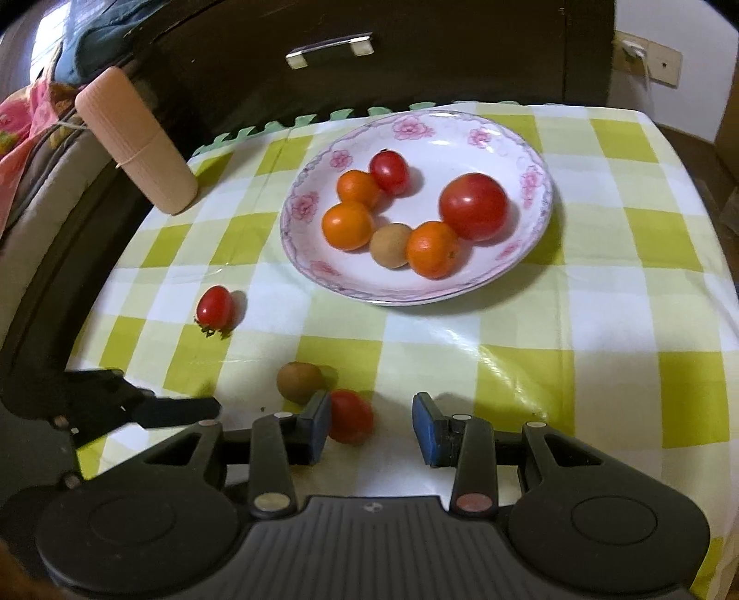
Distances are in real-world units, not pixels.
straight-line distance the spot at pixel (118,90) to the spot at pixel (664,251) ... 46.8 centimeters
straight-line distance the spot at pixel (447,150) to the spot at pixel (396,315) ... 14.6 centimeters
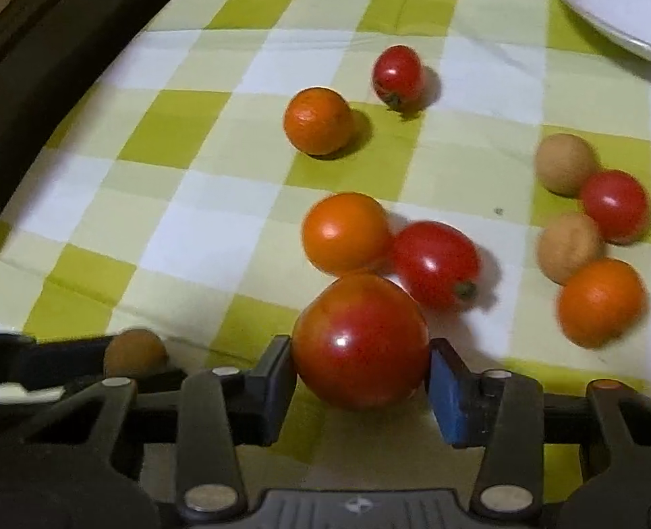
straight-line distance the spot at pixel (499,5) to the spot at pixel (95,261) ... 27.0 centimeters
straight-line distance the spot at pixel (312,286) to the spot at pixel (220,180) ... 7.9 centimeters
